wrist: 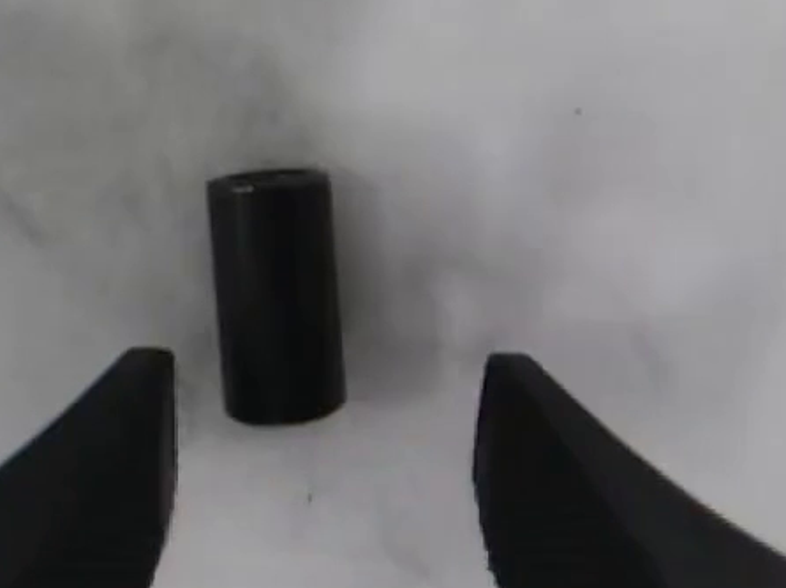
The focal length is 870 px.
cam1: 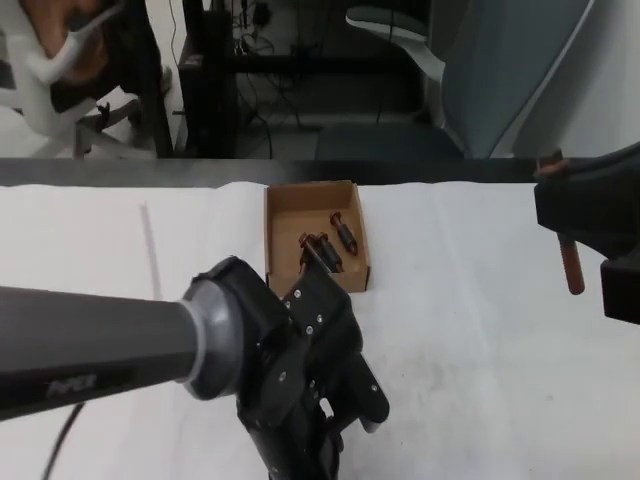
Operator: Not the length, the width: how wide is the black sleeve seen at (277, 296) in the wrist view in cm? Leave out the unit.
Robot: 1.7
